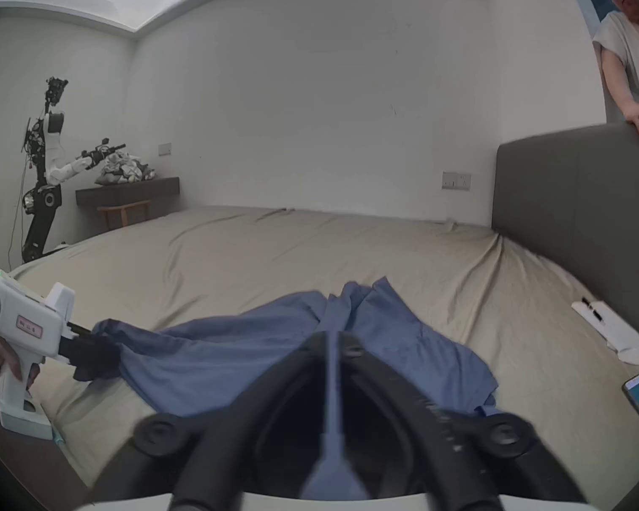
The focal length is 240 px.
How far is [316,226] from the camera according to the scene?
1114 millimetres

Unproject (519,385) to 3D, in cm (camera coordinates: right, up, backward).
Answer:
(28.0, -20.1, -23.3)

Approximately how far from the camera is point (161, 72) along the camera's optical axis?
140.1cm

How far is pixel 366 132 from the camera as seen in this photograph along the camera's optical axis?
4.030ft

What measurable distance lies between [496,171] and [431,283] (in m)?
1.051

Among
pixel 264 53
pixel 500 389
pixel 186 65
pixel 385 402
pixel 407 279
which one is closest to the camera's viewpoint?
pixel 385 402

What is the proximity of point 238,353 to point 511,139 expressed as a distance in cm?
151.8

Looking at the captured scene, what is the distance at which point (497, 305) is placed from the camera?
0.436m

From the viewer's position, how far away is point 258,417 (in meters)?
0.058

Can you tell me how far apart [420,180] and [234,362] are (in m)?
1.293

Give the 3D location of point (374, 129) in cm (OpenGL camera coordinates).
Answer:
(30.9, 71.2, -121.0)

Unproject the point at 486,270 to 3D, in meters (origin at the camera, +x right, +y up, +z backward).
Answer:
(0.503, -0.058, -0.610)

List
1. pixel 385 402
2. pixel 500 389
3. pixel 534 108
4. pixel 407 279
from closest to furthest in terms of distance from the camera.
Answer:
pixel 385 402
pixel 500 389
pixel 407 279
pixel 534 108

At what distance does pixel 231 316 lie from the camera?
1.416 ft

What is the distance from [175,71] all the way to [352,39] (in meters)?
1.493

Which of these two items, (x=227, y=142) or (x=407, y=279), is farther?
(x=227, y=142)

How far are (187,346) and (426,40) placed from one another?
5.708 feet

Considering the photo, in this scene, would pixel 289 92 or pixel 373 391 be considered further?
pixel 289 92

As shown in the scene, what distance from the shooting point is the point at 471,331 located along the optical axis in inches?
14.59

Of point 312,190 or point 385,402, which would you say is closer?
point 385,402

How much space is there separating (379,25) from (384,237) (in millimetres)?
1310

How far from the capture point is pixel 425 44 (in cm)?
93.4

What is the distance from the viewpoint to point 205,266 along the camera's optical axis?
661 mm
